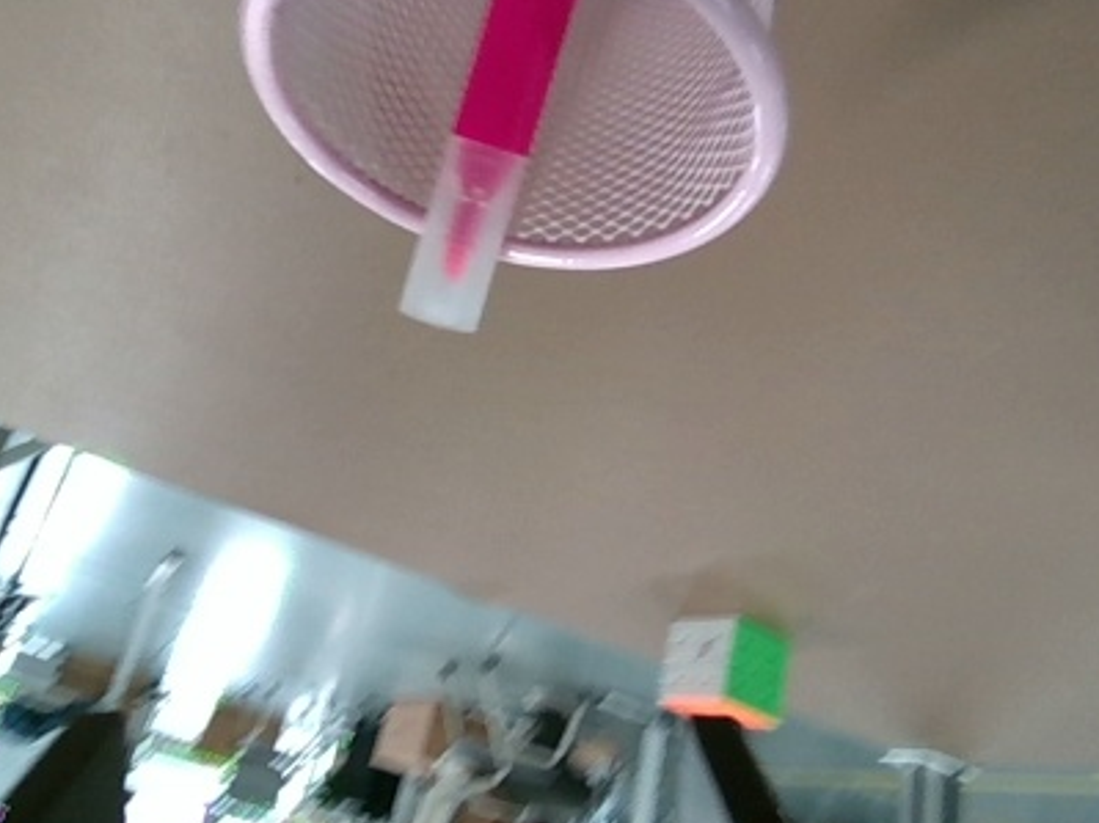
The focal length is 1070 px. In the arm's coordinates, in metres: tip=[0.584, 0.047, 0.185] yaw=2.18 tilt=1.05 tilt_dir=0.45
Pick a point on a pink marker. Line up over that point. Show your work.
Pink marker: pixel (519, 61)
Spot straight below the gripper: (551, 208)
Offset right in the picture ≈ -0.009 m
Offset up in the picture ≈ 0.028 m
Picture right, in the arm's axes = (cos(yaw), sin(yaw)) = (cos(2.18), sin(2.18)) = (-0.572, 0.820)
Picture up, in the arm's axes = (-sin(yaw), cos(yaw)) = (-0.820, -0.572)
Move = offset right * picture right + offset up * picture up = -0.009 * (-0.572, 0.820) + 0.028 * (-0.820, -0.572) = (-0.018, -0.023) m
New position = tip + move = (0.584, 0.047) + (-0.018, -0.023) = (0.566, 0.024) m
Distance to move = sqrt((-0.018)^2 + (-0.023)^2) = 0.029 m
Lined up to begin with (within 0.02 m)? 0.029 >= 0.02, so no
